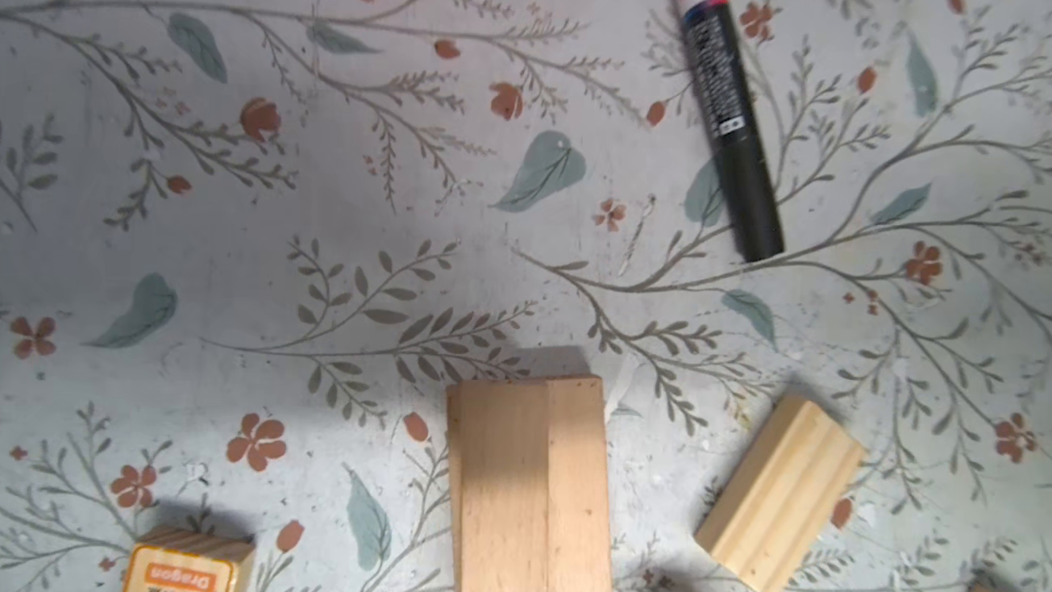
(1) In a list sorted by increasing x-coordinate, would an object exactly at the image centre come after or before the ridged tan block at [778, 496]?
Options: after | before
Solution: before
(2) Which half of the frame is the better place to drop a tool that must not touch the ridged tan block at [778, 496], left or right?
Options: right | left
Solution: left
